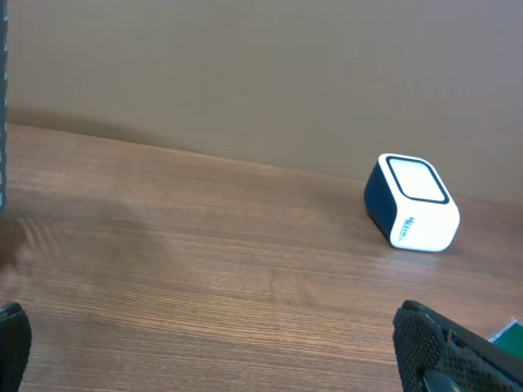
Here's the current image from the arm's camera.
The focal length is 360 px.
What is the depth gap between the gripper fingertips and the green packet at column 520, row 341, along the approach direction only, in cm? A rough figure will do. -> 17 centimetres
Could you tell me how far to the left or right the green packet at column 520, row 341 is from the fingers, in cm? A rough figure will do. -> right by 29 centimetres
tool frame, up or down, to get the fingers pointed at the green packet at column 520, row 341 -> down
